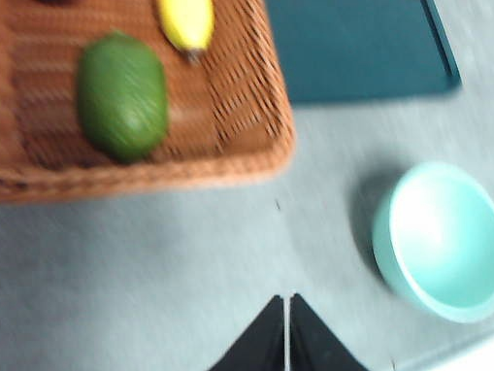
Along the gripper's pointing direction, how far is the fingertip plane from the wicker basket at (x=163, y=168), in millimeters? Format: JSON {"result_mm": 148}
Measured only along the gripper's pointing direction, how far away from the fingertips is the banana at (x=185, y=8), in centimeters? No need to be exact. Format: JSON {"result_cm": 24}
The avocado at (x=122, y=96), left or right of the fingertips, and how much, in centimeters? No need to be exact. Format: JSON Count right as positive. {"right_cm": -10}
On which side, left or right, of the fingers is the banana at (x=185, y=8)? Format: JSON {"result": "left"}
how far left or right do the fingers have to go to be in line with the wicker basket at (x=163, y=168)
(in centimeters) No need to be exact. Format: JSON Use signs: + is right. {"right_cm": -8}
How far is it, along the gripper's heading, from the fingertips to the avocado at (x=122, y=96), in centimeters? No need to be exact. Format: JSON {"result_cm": 16}
